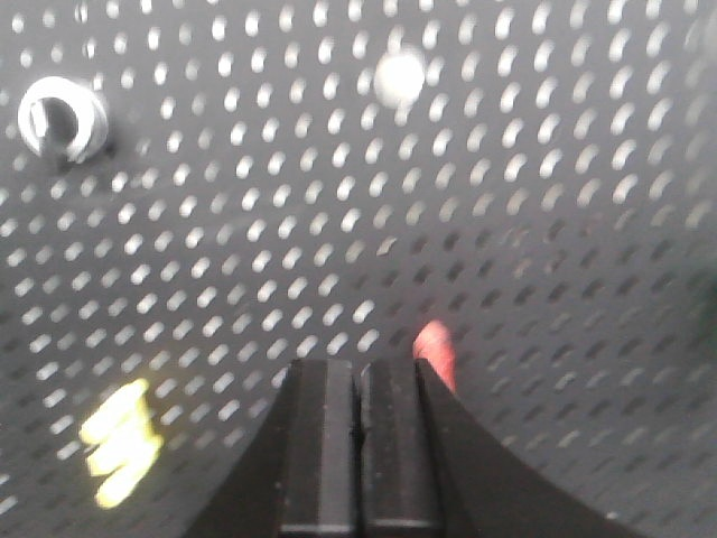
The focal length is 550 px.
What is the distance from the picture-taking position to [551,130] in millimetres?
257

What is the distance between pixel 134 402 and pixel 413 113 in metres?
0.210

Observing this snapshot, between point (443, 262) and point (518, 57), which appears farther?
point (443, 262)

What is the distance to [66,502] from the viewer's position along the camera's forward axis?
320 millimetres

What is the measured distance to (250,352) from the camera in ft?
0.944

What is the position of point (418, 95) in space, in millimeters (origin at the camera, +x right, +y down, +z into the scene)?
(29, -71, 257)

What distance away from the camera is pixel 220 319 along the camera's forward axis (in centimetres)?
28.5

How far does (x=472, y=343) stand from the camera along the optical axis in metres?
0.281

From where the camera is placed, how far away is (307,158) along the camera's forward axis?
266mm

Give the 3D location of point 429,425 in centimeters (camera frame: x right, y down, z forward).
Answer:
(1.1, 2.8, 8.7)

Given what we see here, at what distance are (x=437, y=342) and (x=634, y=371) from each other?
0.100 metres

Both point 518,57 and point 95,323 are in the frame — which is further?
point 95,323

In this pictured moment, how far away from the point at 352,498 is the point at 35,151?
0.266m

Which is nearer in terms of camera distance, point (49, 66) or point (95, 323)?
point (49, 66)

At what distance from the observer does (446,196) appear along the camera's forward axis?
26.6 cm

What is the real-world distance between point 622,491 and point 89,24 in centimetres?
35.2

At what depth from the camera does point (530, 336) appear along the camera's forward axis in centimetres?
27.9

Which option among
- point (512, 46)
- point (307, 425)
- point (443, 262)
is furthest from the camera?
point (443, 262)

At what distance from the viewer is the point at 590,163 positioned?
260mm

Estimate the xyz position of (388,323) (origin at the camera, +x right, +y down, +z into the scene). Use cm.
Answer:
(1.6, 3.7, 28.0)

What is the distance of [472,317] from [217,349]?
0.433ft

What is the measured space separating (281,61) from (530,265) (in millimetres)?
153

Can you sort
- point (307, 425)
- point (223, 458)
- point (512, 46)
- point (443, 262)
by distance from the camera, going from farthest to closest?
point (223, 458)
point (443, 262)
point (512, 46)
point (307, 425)
